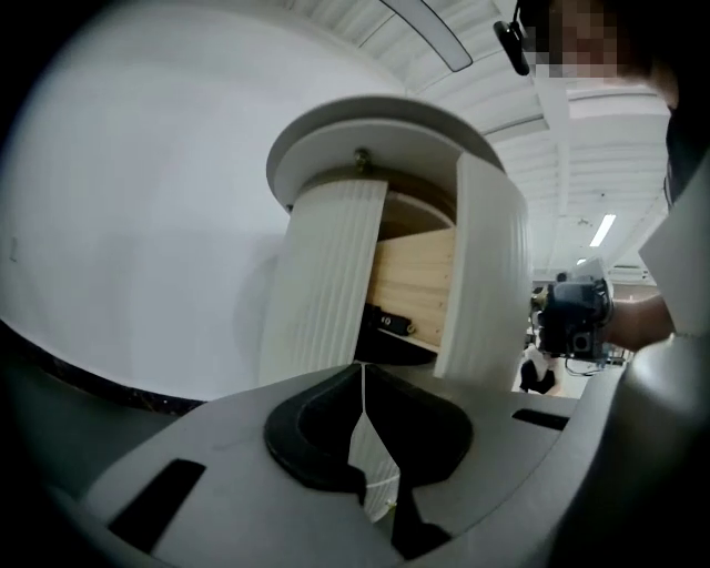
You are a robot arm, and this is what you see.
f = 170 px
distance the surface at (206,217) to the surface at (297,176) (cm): 40
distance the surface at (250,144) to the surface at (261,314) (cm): 62
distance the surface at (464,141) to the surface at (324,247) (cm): 21
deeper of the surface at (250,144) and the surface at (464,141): surface at (250,144)
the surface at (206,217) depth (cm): 39
